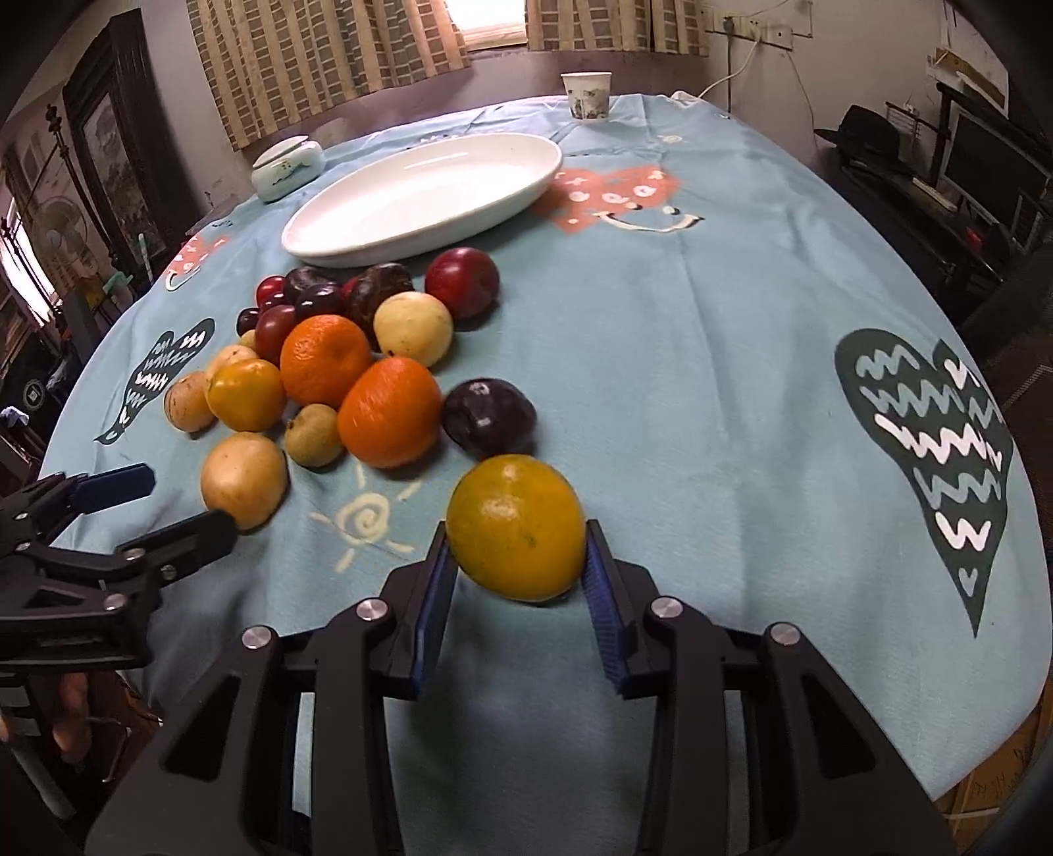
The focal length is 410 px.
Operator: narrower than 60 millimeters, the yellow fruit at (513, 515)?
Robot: yes
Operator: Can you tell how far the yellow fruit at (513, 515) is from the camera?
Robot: about 97 millimeters
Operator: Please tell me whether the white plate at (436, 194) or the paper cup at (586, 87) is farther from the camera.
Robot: the paper cup
